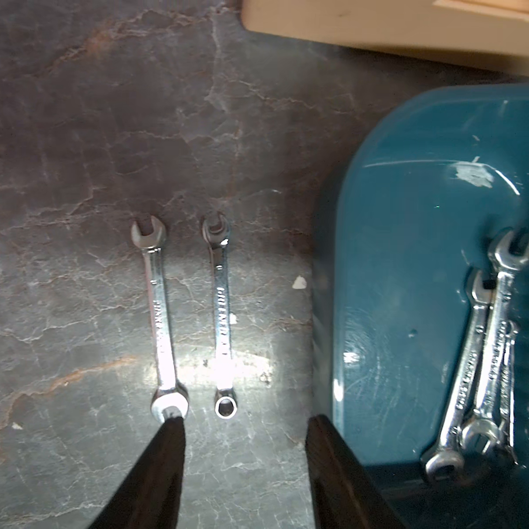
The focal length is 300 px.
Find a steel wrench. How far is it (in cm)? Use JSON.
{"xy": [441, 456], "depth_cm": 21.0}
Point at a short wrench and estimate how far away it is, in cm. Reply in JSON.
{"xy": [509, 263], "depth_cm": 19.1}
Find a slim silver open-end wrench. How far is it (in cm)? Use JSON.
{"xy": [215, 232], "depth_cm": 17.7}
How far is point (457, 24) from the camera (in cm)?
14.1
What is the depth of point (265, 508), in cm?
21.0
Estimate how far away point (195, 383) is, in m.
0.191
